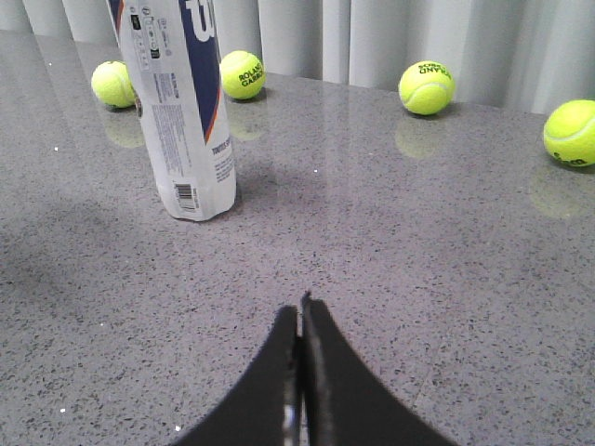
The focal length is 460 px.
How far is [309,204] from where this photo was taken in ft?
1.460

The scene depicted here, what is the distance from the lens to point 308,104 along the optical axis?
66.3cm

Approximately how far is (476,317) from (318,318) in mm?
253

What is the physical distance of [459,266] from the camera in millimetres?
364

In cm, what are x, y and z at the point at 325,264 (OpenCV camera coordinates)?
(2.6, 4.2, 37.2)

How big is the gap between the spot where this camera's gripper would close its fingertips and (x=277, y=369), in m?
0.035

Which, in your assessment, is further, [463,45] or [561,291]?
[463,45]

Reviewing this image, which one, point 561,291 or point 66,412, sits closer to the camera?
point 66,412

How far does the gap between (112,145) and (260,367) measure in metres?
0.547

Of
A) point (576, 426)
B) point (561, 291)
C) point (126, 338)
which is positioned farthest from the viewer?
point (561, 291)

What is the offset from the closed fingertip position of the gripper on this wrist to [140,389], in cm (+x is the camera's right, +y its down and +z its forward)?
(-9.7, 7.7, 16.7)

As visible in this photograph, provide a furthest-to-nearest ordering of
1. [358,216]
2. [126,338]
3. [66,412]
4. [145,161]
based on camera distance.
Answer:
1. [145,161]
2. [358,216]
3. [126,338]
4. [66,412]

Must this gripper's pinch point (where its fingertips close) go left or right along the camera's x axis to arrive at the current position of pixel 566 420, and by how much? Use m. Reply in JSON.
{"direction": "right", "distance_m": 0.148}

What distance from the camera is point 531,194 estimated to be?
444 mm

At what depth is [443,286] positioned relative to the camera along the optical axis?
13.62 inches

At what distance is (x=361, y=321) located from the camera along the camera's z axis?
0.321m

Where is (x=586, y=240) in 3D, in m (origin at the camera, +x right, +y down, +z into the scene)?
(0.242, 0.023, 0.384)

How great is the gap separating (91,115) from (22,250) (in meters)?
0.303

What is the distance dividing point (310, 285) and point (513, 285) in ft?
0.498

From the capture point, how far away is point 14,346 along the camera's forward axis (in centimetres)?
31.6

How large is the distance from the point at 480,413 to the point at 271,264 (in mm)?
182

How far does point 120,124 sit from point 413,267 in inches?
17.72

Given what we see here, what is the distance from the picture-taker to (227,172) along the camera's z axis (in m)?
0.415

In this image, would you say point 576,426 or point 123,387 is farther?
point 123,387

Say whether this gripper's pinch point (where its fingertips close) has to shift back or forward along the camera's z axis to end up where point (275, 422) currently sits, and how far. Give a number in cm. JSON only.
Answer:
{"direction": "back", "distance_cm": 5.0}

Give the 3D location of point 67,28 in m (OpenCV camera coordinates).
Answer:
(-0.503, -0.408, 1.024)

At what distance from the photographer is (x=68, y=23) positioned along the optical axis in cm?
101.4
